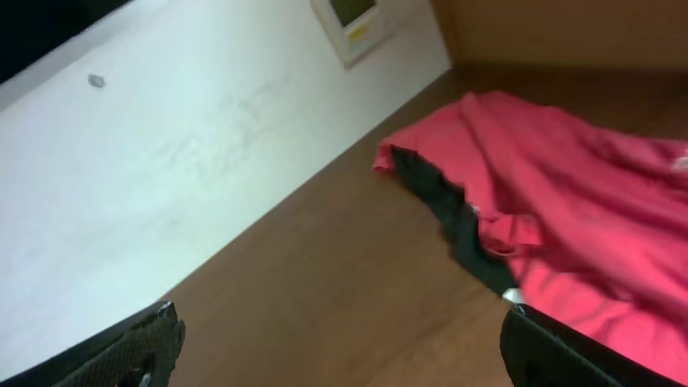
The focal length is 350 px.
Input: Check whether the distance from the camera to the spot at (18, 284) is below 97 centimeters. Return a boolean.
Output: True
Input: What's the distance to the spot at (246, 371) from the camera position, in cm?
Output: ~41 centimeters
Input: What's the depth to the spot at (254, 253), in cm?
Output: ~60 centimeters
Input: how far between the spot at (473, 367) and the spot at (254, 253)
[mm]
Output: ~399 millimeters
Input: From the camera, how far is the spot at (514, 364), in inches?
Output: ~3 inches
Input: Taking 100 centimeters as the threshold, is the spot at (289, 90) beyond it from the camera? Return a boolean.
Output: False
